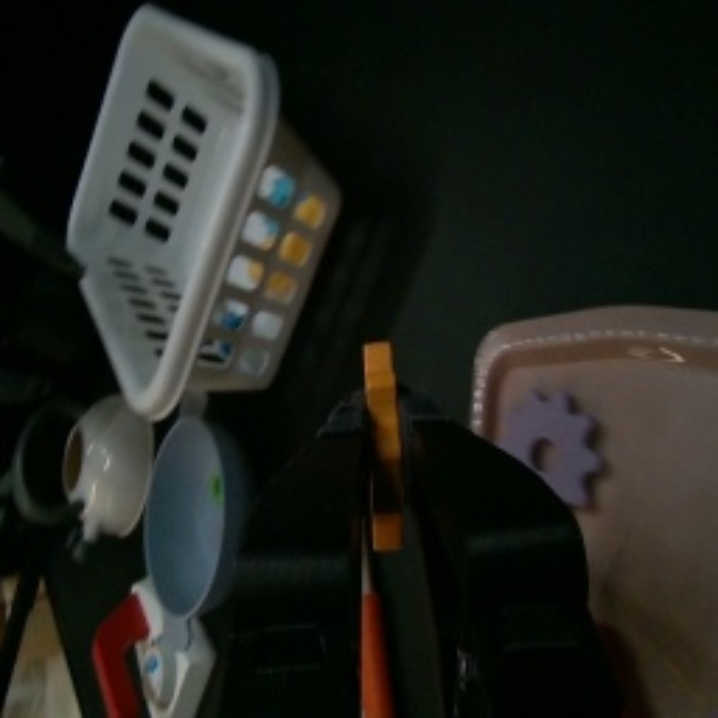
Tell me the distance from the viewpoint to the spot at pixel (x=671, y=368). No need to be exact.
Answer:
20 cm
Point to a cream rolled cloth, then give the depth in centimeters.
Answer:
cream rolled cloth not found
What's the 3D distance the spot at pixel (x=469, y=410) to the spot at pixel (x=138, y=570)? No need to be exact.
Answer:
47 cm
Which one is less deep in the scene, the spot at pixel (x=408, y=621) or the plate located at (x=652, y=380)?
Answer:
the plate located at (x=652, y=380)
